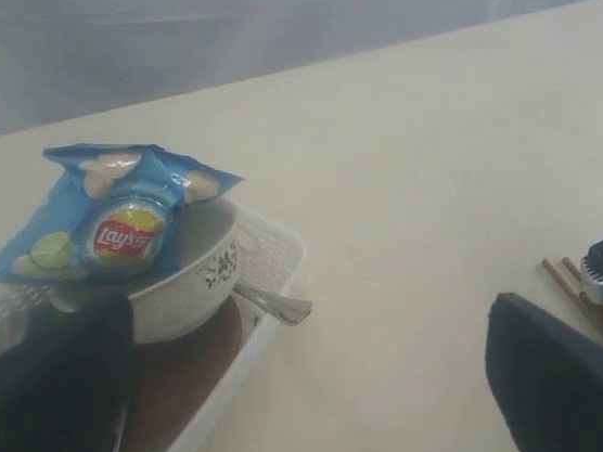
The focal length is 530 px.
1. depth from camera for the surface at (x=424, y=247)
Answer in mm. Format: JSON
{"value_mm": 497}
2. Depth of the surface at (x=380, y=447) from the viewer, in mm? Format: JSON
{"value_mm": 389}
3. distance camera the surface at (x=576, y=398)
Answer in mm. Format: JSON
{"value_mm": 86}
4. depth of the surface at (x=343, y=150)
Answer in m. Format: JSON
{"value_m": 0.570}
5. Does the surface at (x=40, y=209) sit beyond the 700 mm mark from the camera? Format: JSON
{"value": false}
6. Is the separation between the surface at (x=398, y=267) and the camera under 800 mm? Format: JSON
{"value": true}
